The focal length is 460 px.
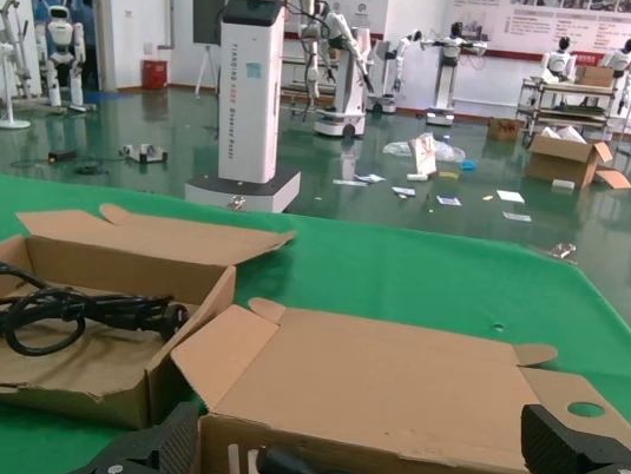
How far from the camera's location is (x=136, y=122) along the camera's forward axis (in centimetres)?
548.3

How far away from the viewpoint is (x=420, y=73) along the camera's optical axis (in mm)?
6514

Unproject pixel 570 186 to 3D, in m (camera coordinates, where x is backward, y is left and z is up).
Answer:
(-4.212, -2.368, 0.466)

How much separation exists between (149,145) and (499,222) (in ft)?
9.754

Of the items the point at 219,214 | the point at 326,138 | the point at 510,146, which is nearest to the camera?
the point at 219,214

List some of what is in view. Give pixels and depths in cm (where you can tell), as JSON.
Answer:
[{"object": "plug", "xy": [289, 473], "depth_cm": 25.8}, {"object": "cord", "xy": [50, 309]}]

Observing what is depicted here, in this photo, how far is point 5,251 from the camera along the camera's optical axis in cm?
49.0

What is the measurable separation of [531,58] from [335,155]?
3.531 metres

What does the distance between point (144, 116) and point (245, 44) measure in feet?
12.777

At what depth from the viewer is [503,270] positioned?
642 millimetres

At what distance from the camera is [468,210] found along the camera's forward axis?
3.402 m

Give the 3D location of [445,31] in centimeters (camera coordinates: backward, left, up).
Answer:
(-631.5, -181.4, 288.0)

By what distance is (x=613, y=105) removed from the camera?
19.117ft

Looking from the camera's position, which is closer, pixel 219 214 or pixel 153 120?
pixel 219 214

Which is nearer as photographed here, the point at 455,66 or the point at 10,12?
the point at 10,12

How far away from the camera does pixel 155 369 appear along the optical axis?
1.076 feet

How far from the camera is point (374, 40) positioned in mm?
6513

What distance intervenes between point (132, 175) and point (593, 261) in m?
3.245
